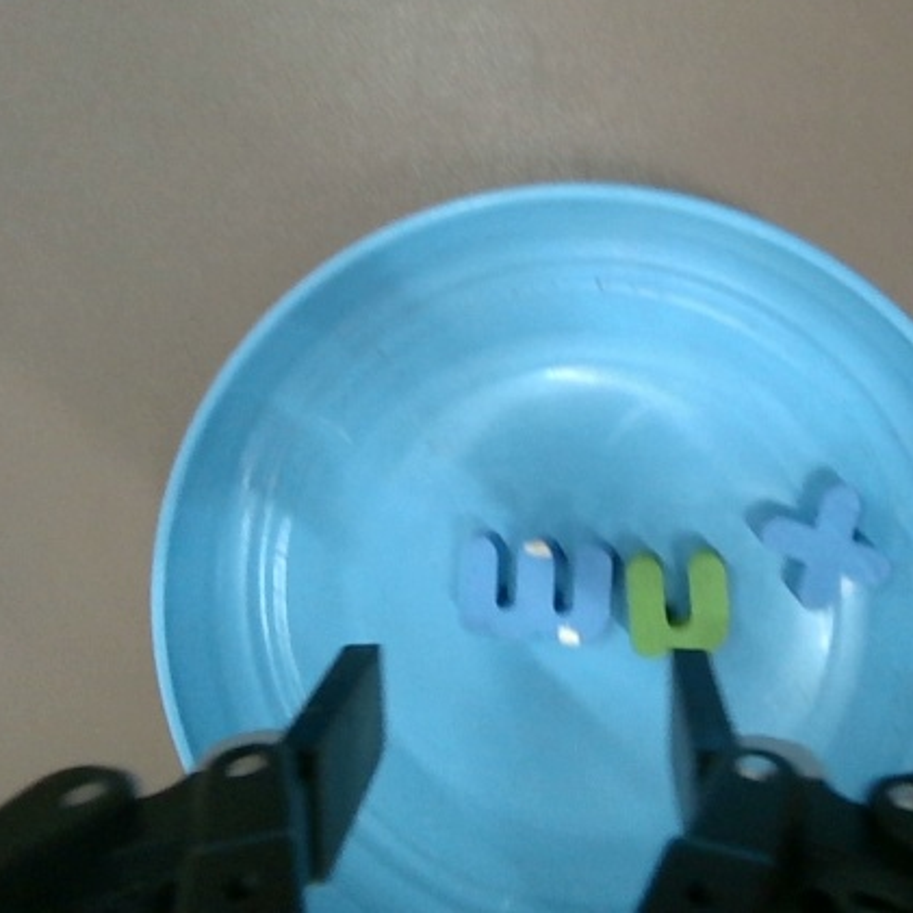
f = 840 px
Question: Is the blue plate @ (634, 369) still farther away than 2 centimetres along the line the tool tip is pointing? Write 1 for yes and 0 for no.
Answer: 1

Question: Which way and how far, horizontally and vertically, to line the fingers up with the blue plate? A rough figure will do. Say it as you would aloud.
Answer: right by two centimetres, then up by seven centimetres

